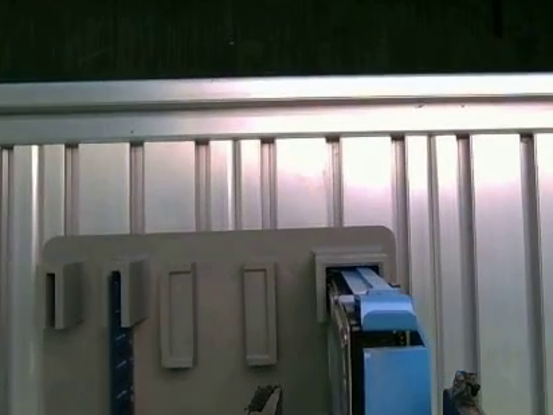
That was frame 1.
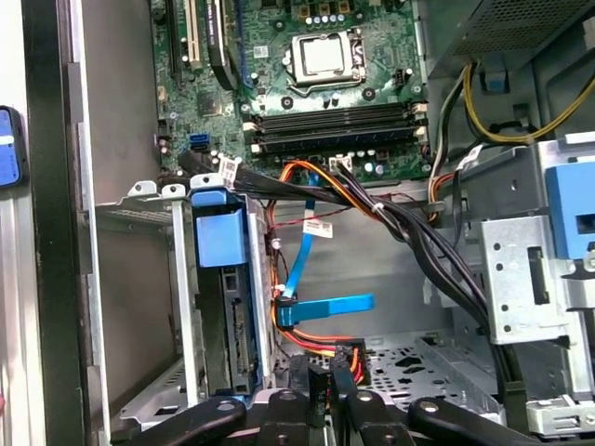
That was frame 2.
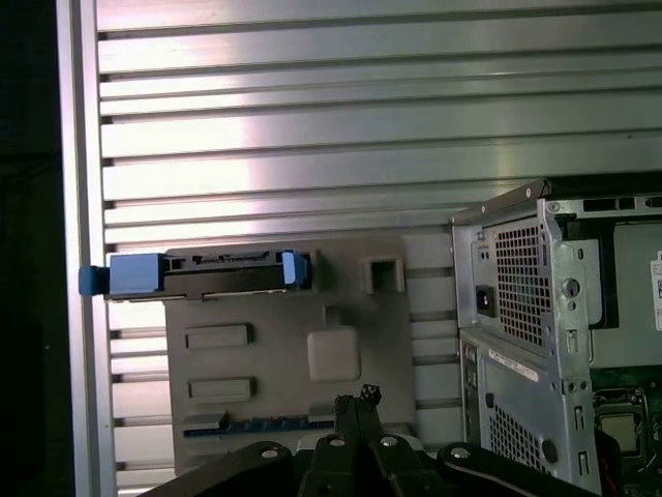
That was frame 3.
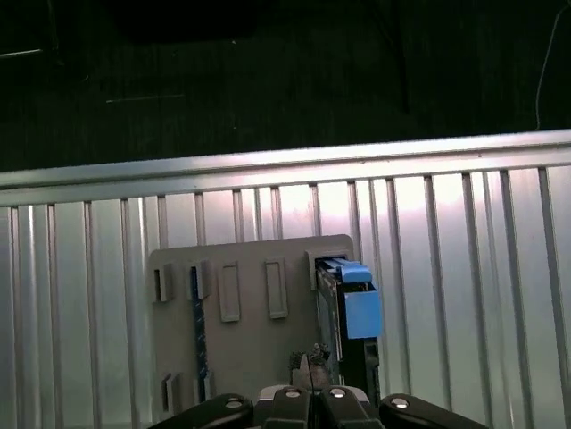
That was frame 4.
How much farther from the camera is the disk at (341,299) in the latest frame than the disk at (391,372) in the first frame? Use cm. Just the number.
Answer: 4.9
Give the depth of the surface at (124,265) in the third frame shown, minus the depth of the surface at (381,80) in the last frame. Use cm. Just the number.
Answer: -93.5
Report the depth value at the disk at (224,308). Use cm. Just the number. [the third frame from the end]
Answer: 19.4
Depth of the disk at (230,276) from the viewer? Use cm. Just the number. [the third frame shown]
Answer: 22.0
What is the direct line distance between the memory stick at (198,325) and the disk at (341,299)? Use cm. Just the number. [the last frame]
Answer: 18.2
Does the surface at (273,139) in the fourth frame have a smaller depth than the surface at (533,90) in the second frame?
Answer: no
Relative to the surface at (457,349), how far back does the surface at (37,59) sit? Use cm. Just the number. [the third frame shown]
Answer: 80.3
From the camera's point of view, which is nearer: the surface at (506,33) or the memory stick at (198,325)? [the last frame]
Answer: memory stick at (198,325)
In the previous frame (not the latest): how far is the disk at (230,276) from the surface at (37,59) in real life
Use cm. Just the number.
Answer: 136.8
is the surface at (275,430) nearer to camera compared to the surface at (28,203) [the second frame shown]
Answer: yes
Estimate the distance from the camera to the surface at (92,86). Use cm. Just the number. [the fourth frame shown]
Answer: 116.9
